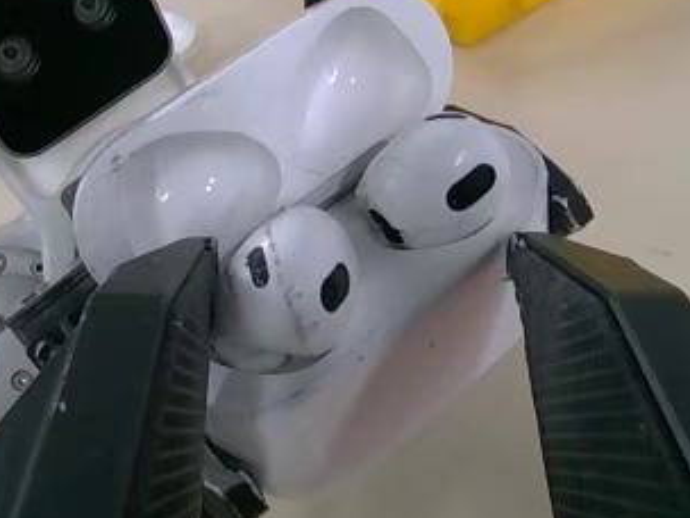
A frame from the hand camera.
width (the earbud at <430, 191>) ... 1.8 centimeters
